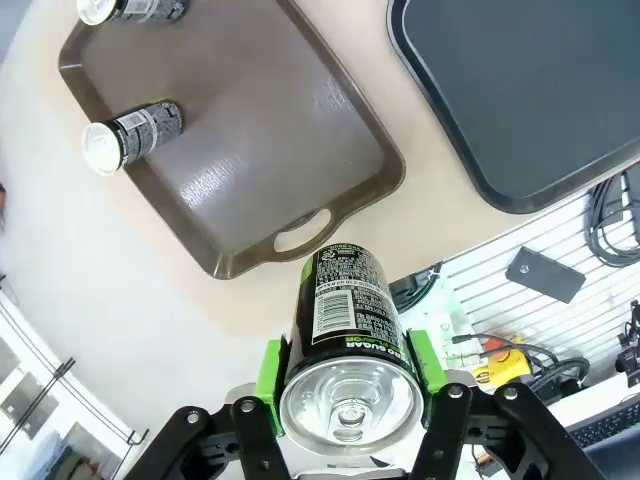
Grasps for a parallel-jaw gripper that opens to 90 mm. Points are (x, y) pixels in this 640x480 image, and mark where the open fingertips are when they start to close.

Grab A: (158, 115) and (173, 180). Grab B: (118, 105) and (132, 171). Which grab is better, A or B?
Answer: B

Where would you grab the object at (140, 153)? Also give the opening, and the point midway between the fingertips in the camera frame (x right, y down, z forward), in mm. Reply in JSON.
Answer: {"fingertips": [[108, 106], [134, 172]], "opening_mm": 73, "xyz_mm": [-194, -103, 308]}

